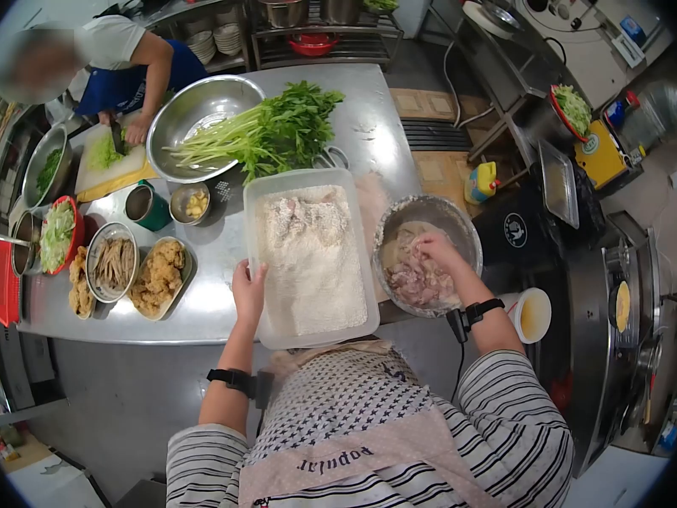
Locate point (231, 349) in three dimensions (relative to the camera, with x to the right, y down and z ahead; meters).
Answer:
(-0.180, 0.163, 0.394)

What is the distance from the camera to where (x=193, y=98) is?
1.818 feet

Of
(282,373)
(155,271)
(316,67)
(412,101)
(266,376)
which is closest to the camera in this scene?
(266,376)

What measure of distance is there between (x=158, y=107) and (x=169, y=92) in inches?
4.01

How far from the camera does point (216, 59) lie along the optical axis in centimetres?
144.8

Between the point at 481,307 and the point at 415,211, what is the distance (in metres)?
0.299

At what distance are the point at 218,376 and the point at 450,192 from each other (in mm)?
1636

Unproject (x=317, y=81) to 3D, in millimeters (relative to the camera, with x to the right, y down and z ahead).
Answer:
(-66, -573, 731)

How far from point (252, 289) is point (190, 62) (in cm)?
94.8

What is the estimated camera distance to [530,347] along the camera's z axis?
1.397 metres

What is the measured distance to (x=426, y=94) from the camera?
166.5 cm

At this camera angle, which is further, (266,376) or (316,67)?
(316,67)

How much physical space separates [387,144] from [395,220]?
0.814ft

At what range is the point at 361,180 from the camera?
0.683 m

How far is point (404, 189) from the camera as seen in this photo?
0.686 metres

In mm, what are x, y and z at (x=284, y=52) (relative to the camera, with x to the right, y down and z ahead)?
(-416, -1570, 1558)

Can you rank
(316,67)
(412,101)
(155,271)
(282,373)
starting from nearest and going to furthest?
(282,373) → (155,271) → (316,67) → (412,101)

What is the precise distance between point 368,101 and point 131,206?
2.507 ft

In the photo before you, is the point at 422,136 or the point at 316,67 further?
the point at 422,136

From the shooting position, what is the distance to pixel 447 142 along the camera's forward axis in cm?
165.5

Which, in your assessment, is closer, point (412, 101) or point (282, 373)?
point (282, 373)

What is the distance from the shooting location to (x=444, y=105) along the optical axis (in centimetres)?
166.9

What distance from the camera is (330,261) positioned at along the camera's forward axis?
593mm
